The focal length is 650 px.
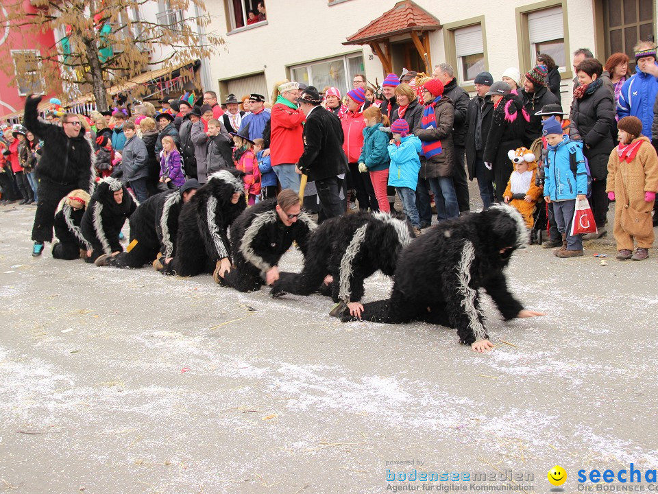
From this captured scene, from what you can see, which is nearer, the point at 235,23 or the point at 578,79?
the point at 578,79

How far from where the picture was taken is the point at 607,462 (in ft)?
10.6

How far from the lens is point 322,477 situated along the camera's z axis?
10.9ft

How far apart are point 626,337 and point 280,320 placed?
293 centimetres

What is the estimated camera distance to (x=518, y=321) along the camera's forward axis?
5.40 meters

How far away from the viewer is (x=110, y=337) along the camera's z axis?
5941mm

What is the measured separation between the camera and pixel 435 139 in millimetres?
8828

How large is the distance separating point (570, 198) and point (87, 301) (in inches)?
217

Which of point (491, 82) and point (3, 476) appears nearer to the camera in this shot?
point (3, 476)

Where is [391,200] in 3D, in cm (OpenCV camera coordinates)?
(110, -81, 1140)

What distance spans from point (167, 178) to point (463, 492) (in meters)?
9.64

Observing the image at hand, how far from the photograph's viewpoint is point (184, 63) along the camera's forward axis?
20.5 metres

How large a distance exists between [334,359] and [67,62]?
2289cm

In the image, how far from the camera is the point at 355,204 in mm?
11870

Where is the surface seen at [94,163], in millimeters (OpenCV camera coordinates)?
(-3638, -1291, 10137)

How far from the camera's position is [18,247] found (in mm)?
11274

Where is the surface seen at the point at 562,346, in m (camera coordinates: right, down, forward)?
(1.71, 0.73, 4.75)

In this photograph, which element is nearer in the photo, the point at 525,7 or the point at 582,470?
the point at 582,470

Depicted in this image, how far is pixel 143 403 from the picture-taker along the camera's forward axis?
4.43m

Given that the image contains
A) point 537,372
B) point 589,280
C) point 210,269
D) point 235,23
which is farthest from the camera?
point 235,23

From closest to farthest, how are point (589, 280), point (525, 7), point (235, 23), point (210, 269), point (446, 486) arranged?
point (446, 486) → point (589, 280) → point (210, 269) → point (525, 7) → point (235, 23)

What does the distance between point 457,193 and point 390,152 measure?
3.73 ft

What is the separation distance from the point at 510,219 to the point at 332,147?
4319mm
